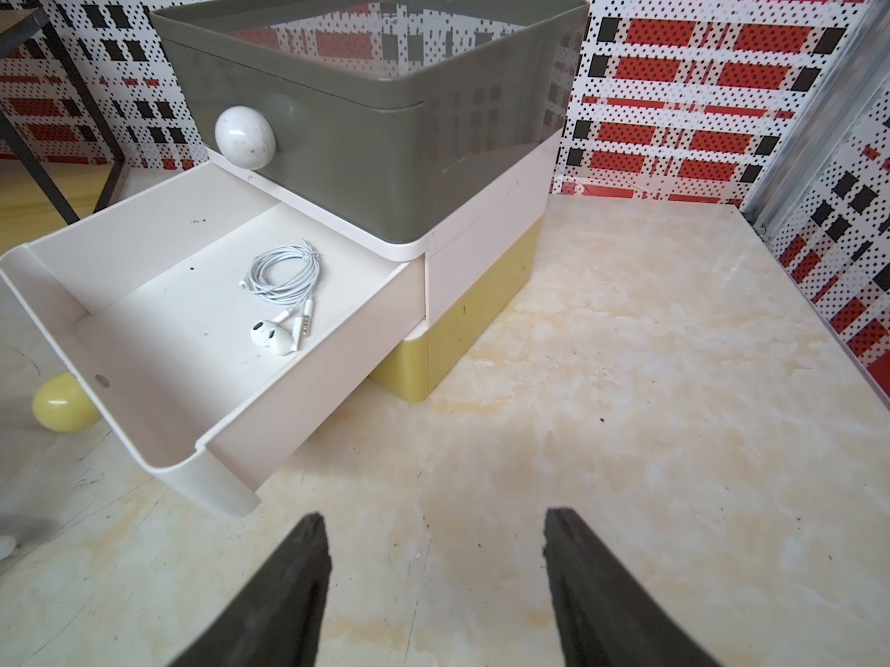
The true width of the white knob located at (243, 133) is 2.9 cm.
The yellow knob located at (65, 411) is at a depth of 18.4 cm.
The white knob located at (243, 133) sits 19.4 cm from the camera.
